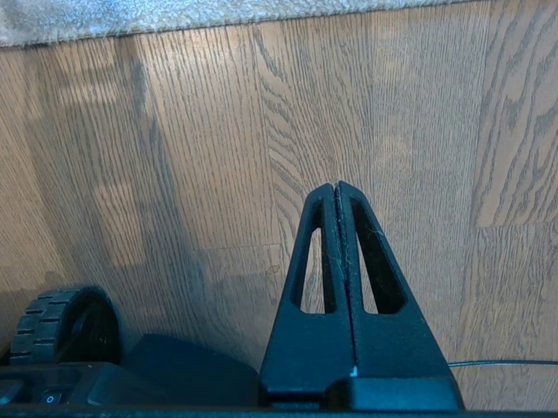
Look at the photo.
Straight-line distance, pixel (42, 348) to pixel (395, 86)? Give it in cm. Close to 49.3 cm.
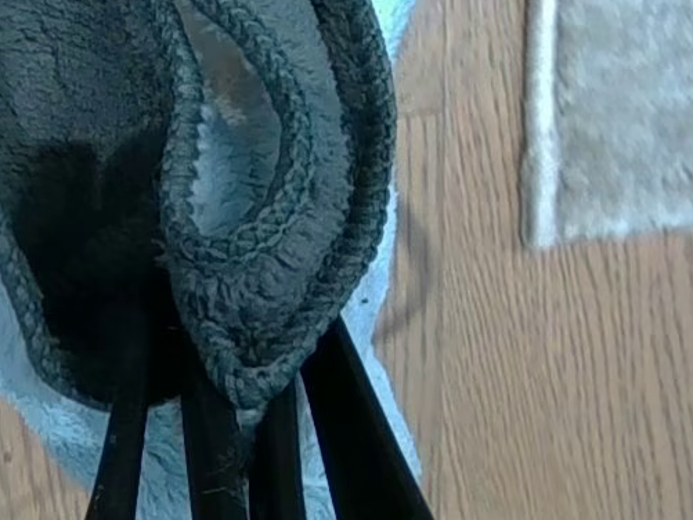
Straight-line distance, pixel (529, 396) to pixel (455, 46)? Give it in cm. Close to 14.1 cm.
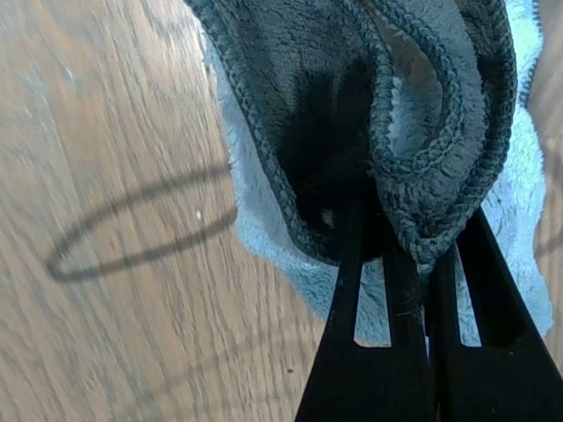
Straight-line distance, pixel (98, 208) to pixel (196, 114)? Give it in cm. Close to 6.6 cm.
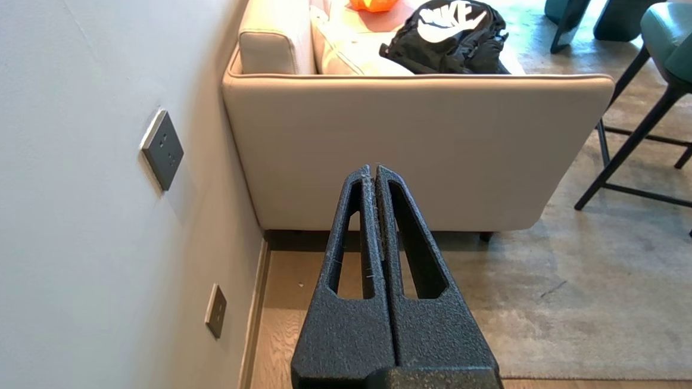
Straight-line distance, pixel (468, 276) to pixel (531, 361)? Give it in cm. Close to 29.3 cm.
